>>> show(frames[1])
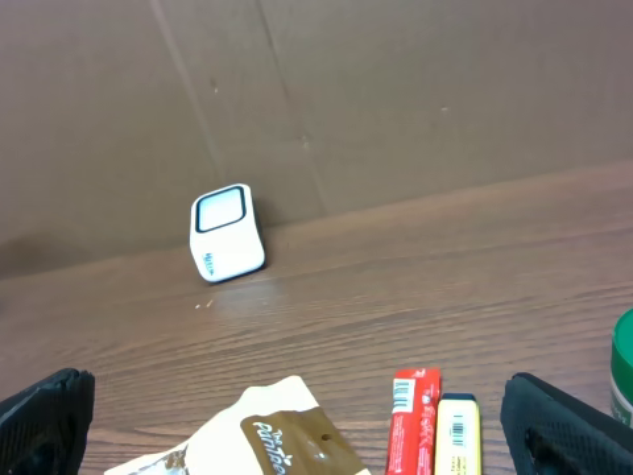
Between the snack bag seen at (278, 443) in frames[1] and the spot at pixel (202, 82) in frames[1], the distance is 489 mm.
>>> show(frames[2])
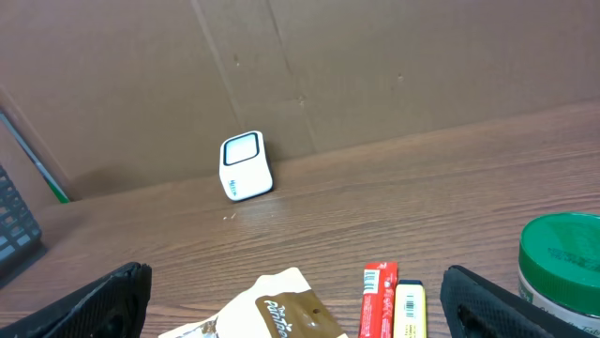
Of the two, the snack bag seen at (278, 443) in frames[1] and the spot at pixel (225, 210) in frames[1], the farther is the spot at pixel (225, 210) in frames[1].
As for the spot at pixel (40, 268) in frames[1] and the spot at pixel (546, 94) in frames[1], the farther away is the spot at pixel (40, 268) in frames[1].
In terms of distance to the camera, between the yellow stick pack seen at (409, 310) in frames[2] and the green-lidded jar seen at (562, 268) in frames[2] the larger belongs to the yellow stick pack.
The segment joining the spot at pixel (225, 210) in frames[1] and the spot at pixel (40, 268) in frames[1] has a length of 533 mm.
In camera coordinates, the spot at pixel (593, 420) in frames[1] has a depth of 71 mm.
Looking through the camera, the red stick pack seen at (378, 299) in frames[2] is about 279 mm away.
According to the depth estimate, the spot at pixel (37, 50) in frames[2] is 704 mm from the camera.
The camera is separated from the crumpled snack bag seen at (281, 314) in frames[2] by 284 mm.
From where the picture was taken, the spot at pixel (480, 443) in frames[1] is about 259 mm away.
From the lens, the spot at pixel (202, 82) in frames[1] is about 592 mm away.
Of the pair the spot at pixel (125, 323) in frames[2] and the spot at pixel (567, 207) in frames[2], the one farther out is the spot at pixel (567, 207) in frames[2].
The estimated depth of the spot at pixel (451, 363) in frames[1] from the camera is 329 mm.
